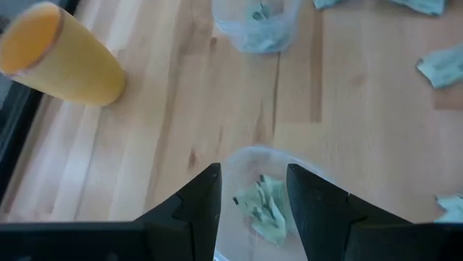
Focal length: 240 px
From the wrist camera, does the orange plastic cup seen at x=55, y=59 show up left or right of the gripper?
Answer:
I'm going with left.
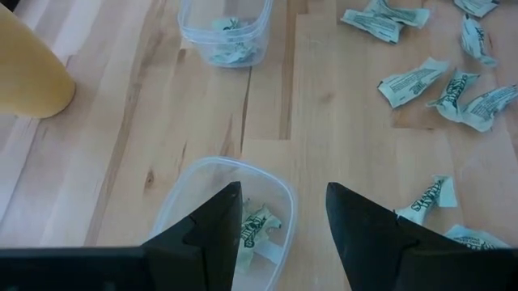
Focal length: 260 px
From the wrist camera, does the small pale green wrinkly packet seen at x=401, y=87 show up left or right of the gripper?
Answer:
I'm going with right.
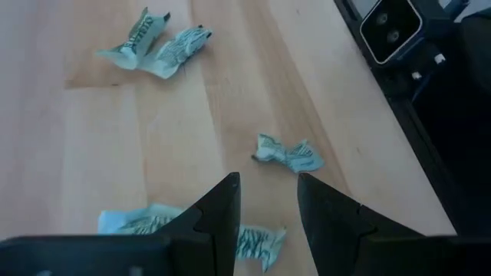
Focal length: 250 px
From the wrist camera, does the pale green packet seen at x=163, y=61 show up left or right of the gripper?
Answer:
I'm going with left.
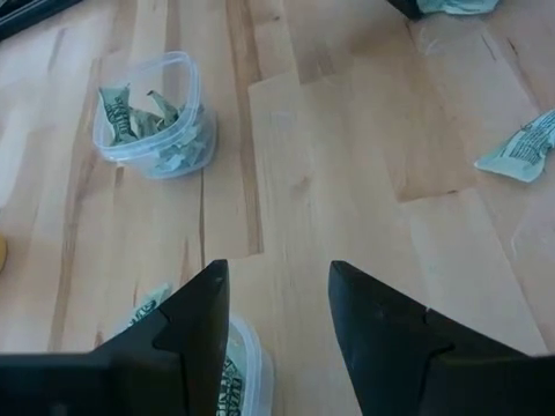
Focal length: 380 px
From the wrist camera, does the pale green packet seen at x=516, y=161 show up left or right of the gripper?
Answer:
I'm going with right.
